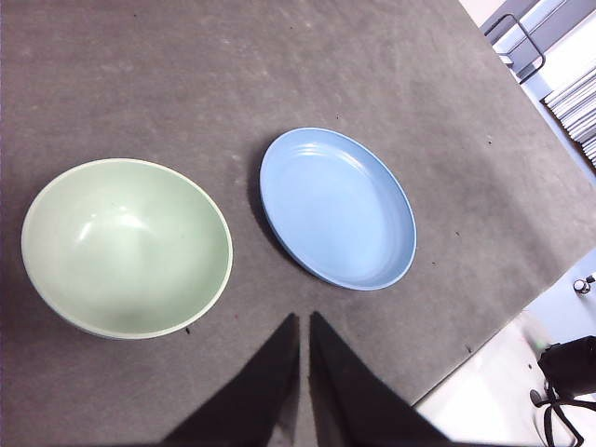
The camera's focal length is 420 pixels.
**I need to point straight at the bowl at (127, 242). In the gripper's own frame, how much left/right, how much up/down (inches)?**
5.7 inches left and 2.5 inches down.

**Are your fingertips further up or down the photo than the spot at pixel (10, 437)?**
Up.

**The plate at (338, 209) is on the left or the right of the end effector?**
Right.

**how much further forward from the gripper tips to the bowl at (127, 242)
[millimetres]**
About 209 millimetres.

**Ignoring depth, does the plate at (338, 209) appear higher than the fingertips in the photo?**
Yep.

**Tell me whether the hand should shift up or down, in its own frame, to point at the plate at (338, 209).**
Down.

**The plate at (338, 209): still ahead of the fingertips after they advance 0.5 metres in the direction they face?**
Nope.

